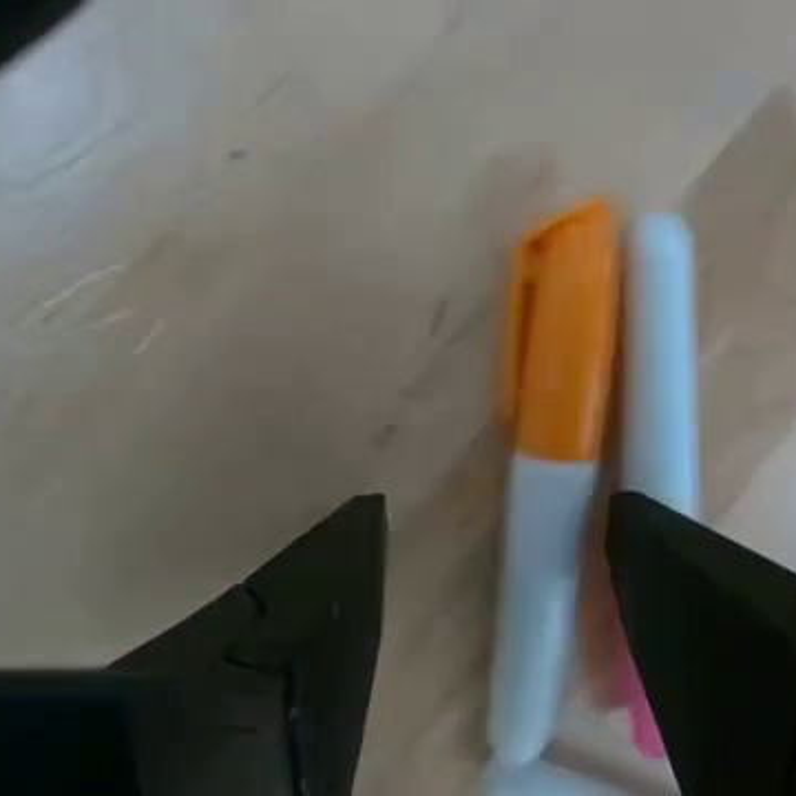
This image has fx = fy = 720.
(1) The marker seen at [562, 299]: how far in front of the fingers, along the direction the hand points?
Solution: About 7 mm
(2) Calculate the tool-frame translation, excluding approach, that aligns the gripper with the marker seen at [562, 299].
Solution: Right: 8 mm, up: 34 mm
